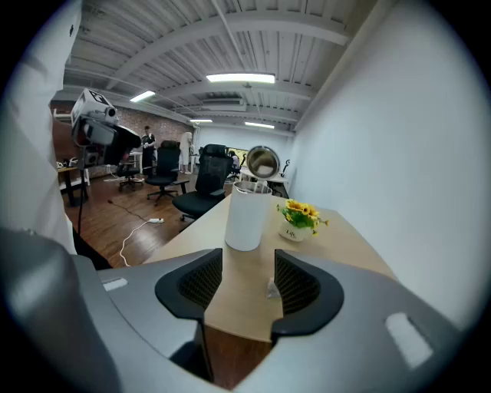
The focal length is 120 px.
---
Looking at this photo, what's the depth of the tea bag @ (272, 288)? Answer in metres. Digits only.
0.26
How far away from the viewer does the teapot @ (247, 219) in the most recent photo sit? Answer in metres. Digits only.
0.36
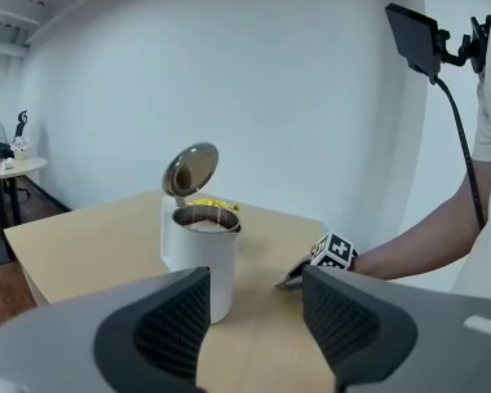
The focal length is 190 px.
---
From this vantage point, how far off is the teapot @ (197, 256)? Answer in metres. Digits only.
0.33
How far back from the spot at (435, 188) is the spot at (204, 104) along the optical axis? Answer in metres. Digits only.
0.53
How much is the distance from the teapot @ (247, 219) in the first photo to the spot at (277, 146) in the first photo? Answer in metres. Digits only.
5.29
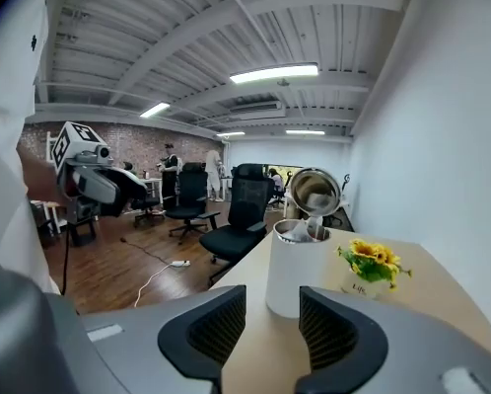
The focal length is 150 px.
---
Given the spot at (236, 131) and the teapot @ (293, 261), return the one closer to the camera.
teapot @ (293, 261)
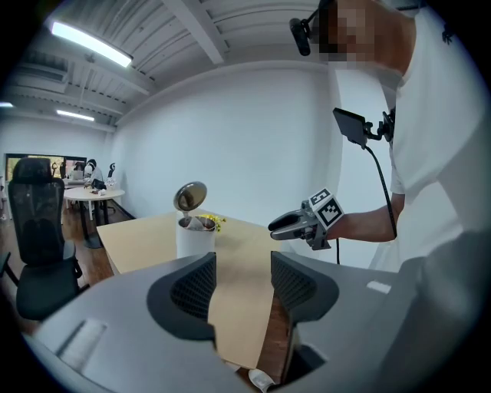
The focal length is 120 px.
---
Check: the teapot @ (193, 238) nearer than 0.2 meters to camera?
no
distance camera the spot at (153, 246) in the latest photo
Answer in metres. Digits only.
0.47
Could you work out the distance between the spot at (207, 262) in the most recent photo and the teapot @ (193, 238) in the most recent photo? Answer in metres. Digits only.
0.28
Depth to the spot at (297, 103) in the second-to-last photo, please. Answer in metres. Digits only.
3.51
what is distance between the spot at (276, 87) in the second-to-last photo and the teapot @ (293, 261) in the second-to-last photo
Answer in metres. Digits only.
3.17
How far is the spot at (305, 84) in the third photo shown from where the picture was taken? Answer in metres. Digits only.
2.20
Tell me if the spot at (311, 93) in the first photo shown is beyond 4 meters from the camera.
no
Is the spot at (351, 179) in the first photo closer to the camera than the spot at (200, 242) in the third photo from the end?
no
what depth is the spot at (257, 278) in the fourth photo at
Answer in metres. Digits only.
0.42
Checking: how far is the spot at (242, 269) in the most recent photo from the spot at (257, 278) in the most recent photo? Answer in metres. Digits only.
0.08
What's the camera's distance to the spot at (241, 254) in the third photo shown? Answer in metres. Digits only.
1.17
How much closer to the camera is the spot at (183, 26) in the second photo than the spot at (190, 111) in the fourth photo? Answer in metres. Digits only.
0.25
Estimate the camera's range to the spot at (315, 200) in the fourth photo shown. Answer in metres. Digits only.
0.28
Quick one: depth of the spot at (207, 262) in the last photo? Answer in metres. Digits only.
0.08
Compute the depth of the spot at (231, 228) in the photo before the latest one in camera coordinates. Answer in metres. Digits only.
1.62
